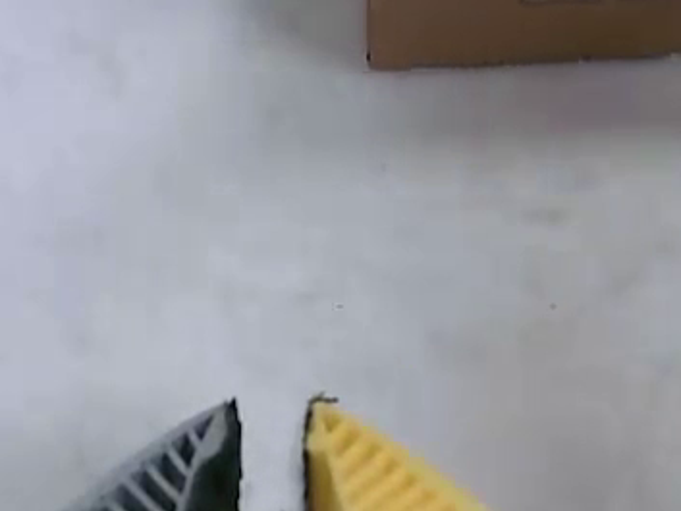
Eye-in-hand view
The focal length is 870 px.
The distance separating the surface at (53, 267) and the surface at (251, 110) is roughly 6.3 cm.
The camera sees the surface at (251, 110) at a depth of 22.3 cm.
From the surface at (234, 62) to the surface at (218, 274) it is 6.4 cm.
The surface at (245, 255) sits 20.2 cm from the camera.
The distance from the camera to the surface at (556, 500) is 17.4 cm.
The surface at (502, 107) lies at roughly 22.0 cm from the camera.
